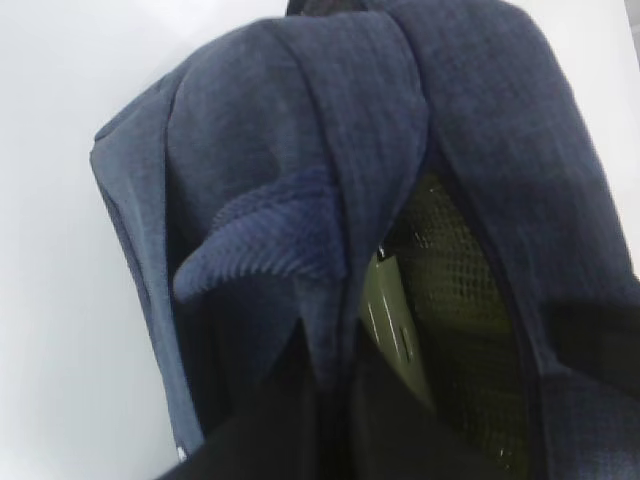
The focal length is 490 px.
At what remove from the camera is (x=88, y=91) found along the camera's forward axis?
0.907 ft

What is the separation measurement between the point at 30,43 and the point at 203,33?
96mm

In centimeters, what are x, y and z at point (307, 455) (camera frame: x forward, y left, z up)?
(6.6, 0.2, -3.1)

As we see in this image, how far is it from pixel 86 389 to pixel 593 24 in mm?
608

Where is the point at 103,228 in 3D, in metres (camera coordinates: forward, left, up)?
(0.274, 0.120, -0.003)

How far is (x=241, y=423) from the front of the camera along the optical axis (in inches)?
2.94

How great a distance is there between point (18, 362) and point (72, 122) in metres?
0.128

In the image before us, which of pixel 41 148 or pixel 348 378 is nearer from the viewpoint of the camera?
pixel 348 378

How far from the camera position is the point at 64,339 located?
0.260 metres

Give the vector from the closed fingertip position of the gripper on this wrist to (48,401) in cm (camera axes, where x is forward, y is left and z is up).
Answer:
(13.3, 14.1, -5.9)

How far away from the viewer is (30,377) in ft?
0.821

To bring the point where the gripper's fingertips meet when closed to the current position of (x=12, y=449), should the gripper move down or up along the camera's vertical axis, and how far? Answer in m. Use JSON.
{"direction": "down", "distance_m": 0.079}

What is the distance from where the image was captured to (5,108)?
0.841 ft

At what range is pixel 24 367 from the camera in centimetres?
24.9

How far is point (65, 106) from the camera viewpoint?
0.271 meters

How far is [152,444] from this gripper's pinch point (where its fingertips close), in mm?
203

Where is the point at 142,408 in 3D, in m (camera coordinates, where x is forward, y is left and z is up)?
(0.275, 0.098, -0.102)

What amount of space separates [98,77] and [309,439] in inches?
10.51

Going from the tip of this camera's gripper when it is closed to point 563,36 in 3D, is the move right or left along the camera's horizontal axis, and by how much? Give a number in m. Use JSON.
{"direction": "right", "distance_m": 0.254}

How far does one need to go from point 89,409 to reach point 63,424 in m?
0.013

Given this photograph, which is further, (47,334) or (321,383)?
(47,334)

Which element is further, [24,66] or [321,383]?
[24,66]

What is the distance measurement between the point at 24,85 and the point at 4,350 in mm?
137

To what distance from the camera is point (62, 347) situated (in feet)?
0.849

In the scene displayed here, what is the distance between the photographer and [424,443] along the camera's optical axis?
0.069 m
